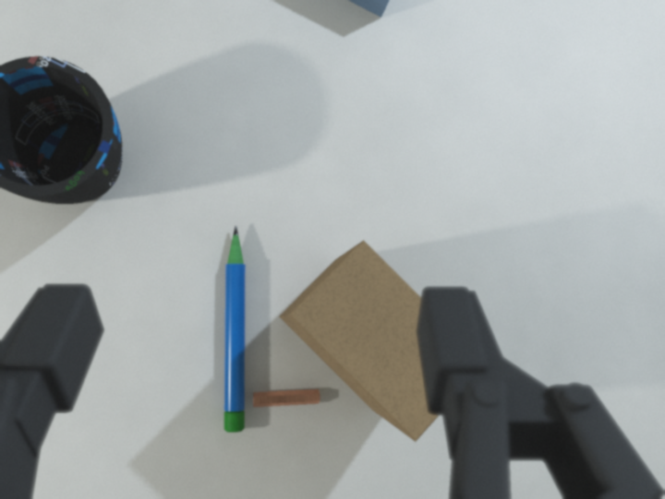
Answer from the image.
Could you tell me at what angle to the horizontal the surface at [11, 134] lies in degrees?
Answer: 81
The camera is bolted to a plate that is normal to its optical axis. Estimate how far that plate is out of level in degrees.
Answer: 10
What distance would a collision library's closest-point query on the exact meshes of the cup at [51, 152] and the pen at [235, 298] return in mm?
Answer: 65
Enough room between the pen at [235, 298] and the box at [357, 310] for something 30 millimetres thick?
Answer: Nope
